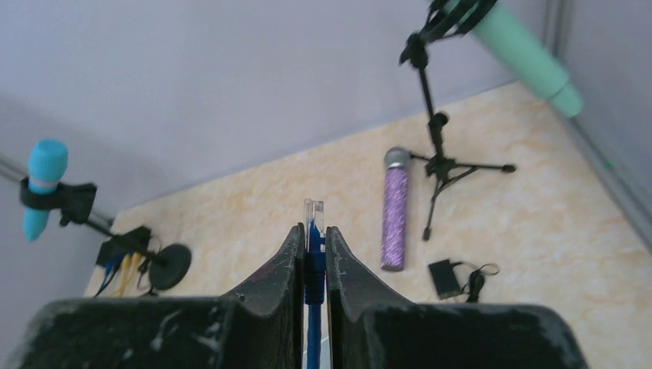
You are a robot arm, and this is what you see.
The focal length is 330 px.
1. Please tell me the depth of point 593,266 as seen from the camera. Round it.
Around 17 inches.
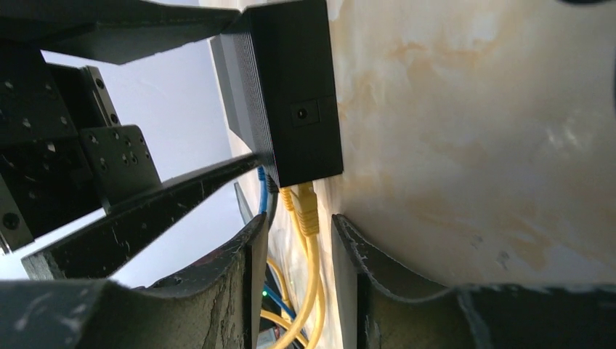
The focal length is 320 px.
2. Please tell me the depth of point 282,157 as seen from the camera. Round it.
Around 5 inches.
